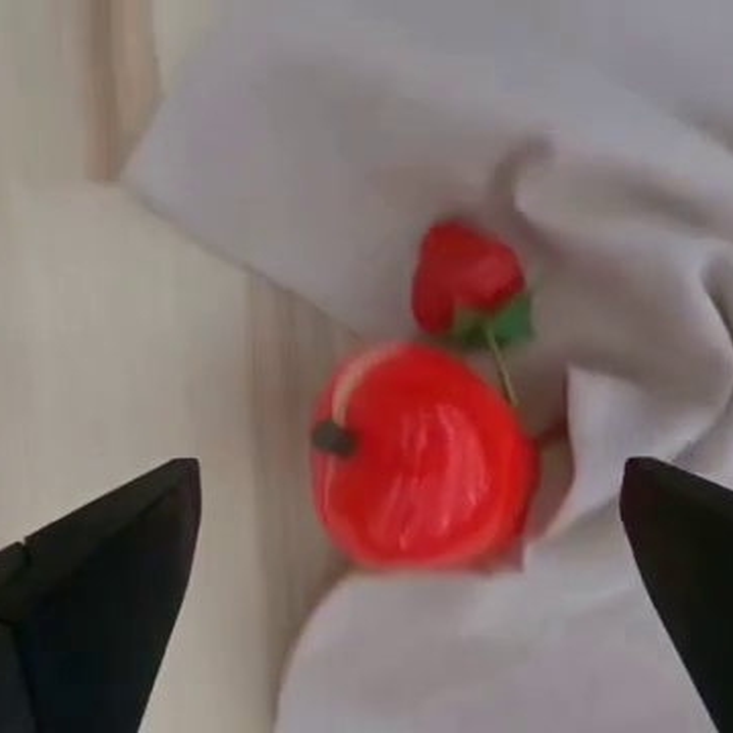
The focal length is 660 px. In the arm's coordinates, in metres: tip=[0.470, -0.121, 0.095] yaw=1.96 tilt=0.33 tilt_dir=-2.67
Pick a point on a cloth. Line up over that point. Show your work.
Cloth: at (670, 139)
Going straight down, the gripper lands at: (409, 443)
Error right in the picture ≈ 0.069 m
Error up in the picture ≈ 0.078 m
Picture right, in the arm's axes = (cos(yaw), sin(yaw)) = (cos(1.96), sin(1.96)) = (-0.379, 0.925)
Picture up, in the arm's axes = (-sin(yaw), cos(yaw)) = (-0.925, -0.379)
Move = error right * picture right + error up * picture up = 0.069 * (-0.379, 0.925) + 0.078 * (-0.925, -0.379) = (-0.098, 0.034) m
New position = tip + move = (0.470, -0.121) + (-0.098, 0.034) = (0.372, -0.087) m
Distance to move = sqrt((-0.098)^2 + 0.034^2) = 0.104 m
Already lined up (within 0.02 m)? 0.104 >= 0.02, so no
